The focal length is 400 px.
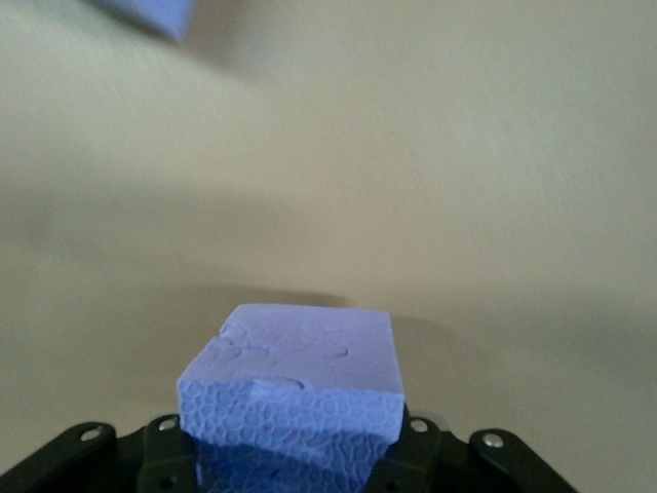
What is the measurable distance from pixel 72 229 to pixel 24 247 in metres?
0.027

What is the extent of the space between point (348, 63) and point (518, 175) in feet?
0.295

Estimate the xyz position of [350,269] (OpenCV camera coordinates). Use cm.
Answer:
(0.9, 0.9, 18.7)

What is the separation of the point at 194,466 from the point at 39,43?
0.633 ft

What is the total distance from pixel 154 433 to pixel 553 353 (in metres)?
0.176

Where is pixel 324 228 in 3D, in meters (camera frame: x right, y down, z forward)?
(-0.003, -0.010, 0.184)

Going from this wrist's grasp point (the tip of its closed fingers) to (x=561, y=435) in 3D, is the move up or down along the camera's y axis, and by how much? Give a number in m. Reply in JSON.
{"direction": "down", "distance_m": 0.031}

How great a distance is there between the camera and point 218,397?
3.99 inches

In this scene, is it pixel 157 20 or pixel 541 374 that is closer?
pixel 157 20

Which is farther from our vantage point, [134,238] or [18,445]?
[18,445]

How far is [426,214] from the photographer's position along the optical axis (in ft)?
0.595

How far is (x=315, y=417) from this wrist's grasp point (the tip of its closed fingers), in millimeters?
67

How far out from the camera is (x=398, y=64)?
0.560 ft

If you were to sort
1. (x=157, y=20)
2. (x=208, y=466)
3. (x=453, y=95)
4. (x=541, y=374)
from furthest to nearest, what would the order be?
1. (x=541, y=374)
2. (x=453, y=95)
3. (x=157, y=20)
4. (x=208, y=466)

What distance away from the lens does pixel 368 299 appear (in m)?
0.189

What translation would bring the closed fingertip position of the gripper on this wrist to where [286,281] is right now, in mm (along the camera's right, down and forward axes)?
(-11, -48, 26)

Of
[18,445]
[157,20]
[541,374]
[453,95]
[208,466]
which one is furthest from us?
[18,445]

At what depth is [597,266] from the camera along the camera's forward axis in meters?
0.183

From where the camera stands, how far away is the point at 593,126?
0.172 m

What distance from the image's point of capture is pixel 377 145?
6.97 inches

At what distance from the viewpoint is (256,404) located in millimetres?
101

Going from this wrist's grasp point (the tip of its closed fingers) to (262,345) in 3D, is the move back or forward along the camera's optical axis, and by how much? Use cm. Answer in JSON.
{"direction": "back", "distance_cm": 4.1}

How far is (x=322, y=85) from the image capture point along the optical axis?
17.4cm

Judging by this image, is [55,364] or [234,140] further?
[55,364]

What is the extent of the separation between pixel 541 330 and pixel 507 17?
0.460 ft

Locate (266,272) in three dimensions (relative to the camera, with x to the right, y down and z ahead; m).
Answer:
(-0.031, 0.010, 0.190)

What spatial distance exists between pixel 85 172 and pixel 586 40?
22.9 centimetres
